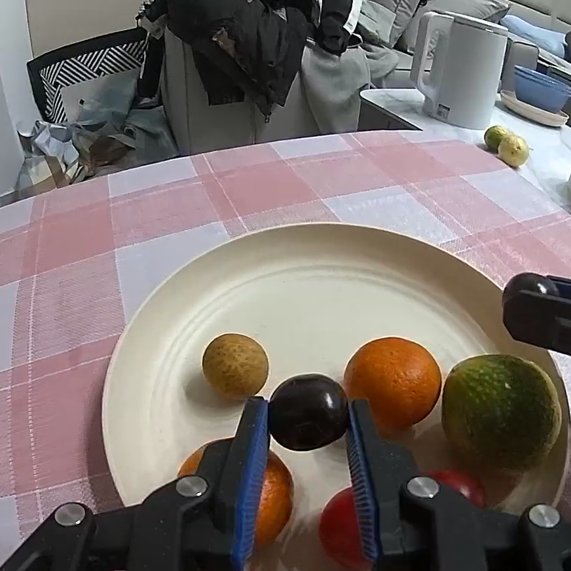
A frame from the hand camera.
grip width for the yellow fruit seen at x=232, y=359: 1.2 inches
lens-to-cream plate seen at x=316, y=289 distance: 9.7 inches
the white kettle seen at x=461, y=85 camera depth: 30.0 inches
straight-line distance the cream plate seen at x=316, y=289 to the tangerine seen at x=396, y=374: 3.7 inches
